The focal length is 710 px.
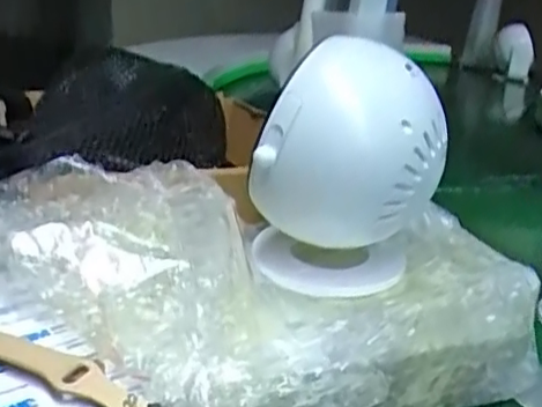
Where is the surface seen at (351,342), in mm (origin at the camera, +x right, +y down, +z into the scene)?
(36, 61, 314)

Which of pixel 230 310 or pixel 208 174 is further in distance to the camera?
pixel 208 174

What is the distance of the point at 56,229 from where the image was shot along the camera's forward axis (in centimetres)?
33.5

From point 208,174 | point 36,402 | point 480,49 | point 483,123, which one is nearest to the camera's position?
point 36,402

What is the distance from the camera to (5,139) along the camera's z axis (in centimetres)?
39.6

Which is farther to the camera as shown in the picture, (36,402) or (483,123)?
(483,123)

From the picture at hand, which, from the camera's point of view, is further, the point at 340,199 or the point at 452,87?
the point at 452,87

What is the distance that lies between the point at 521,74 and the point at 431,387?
1535mm

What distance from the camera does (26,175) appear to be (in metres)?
0.364

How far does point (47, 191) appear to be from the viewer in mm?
366

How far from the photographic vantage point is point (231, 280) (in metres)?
0.329

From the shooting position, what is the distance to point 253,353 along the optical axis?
30.5cm

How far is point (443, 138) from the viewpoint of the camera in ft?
1.157

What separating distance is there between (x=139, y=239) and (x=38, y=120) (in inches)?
4.50

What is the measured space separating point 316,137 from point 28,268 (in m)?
0.146

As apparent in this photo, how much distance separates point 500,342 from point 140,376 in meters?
0.178

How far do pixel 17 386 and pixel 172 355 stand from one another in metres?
0.062

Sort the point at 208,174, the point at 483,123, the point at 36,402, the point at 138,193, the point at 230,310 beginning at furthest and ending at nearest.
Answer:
1. the point at 483,123
2. the point at 208,174
3. the point at 138,193
4. the point at 230,310
5. the point at 36,402

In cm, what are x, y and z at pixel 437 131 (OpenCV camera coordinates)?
(8.2, -3.5, 34.9)

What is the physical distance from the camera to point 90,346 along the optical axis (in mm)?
306

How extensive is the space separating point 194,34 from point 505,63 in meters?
0.909

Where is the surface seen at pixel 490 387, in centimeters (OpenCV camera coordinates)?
(11.1, 9.3, 36.0)

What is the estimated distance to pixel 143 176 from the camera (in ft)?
1.238
